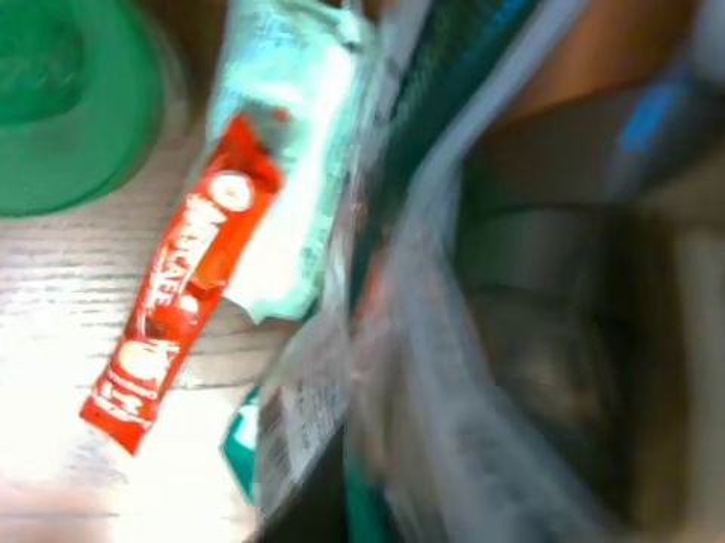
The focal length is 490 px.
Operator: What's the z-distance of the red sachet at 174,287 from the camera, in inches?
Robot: 7.8 in from the camera.
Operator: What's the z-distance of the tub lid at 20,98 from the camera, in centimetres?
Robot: That's 11.5 cm.
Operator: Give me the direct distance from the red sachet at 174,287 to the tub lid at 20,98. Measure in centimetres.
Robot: Somewhere around 9.4 cm.
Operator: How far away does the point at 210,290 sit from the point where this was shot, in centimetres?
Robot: The depth is 20.0 cm.
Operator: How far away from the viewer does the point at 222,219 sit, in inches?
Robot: The camera is 7.4 in from the point at 222,219.
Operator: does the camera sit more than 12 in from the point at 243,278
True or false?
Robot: False
